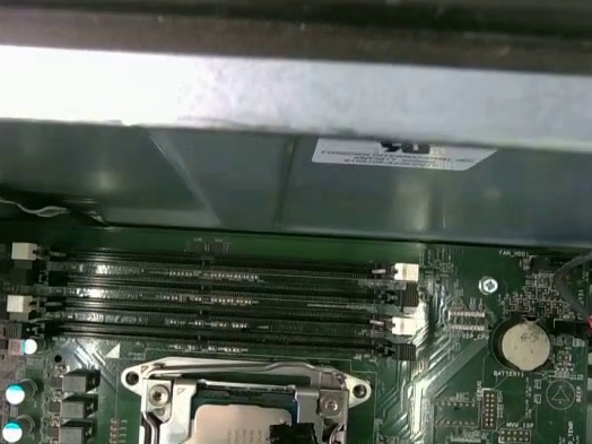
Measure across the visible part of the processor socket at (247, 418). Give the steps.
True size ≈ 8.3 cm
Endpoints: (140, 424), (347, 414)
Apparent size = sqrt((347 - 140)^2 + (424 - 414)^2) = 207 px
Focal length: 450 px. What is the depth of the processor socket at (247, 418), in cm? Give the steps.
Distance = focal length * true size / apparent size = 450 * 8.3 / 207 = 18.0 cm
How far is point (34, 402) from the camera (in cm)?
18.4
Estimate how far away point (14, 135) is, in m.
0.097
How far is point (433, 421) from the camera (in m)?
0.185
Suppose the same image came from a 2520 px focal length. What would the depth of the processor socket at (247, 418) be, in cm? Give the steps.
Distance = focal length * true size / apparent size = 2520 * 8.3 / 207 = 101.0 cm
